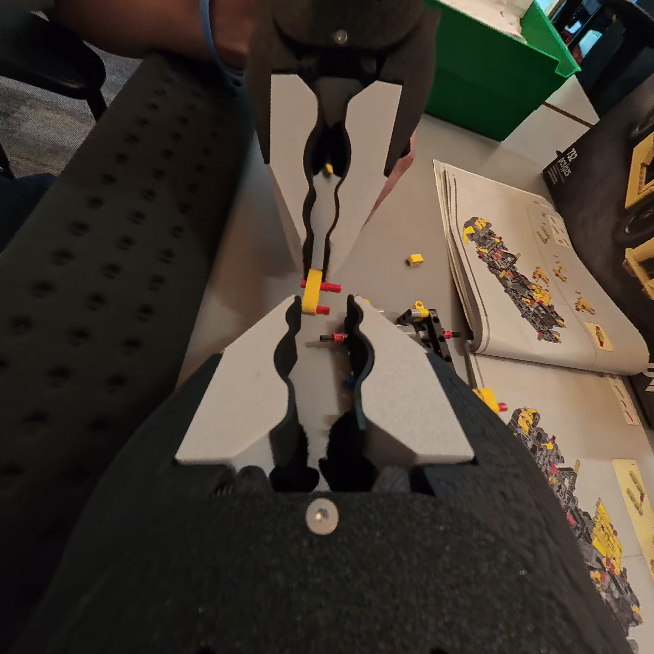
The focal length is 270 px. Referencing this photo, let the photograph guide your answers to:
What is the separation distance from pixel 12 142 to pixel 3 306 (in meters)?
1.346

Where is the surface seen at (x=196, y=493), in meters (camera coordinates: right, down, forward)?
(-0.027, 0.034, 0.056)

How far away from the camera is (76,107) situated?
106.2 cm

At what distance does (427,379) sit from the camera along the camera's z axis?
0.084m

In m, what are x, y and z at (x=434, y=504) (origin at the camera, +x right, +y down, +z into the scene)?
(0.020, 0.033, 0.051)

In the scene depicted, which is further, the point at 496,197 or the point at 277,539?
the point at 496,197

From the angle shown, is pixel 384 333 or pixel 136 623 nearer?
pixel 136 623

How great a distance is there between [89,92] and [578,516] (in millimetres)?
589

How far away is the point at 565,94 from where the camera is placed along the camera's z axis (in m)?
0.605

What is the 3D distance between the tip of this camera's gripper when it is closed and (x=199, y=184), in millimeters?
147

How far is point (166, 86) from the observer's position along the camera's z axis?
233 millimetres

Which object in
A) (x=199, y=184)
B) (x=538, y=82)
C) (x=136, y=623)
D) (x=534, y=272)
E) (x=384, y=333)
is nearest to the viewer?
(x=136, y=623)

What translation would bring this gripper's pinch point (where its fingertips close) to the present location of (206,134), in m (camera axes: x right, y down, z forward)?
(-0.100, -0.148, 0.079)

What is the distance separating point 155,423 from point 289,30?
17.6 centimetres

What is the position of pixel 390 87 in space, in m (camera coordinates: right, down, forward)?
(0.031, -0.116, 0.133)

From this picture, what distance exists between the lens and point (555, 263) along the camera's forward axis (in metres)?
0.334

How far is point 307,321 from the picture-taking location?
0.706 ft

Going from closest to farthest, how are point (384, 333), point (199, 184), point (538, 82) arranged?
point (384, 333) < point (199, 184) < point (538, 82)

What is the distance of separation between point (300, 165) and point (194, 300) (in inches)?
4.30

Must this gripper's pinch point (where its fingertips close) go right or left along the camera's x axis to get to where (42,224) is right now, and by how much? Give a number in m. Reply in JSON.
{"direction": "left", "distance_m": 0.164}

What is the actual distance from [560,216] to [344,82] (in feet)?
1.326

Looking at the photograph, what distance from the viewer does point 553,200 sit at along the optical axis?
403mm

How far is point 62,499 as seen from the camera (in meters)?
0.121

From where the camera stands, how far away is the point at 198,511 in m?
0.050

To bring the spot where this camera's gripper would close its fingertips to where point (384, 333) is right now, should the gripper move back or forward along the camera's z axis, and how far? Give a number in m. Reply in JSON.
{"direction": "back", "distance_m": 0.048}

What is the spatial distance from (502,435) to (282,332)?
0.245 ft

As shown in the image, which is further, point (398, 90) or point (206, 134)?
point (206, 134)
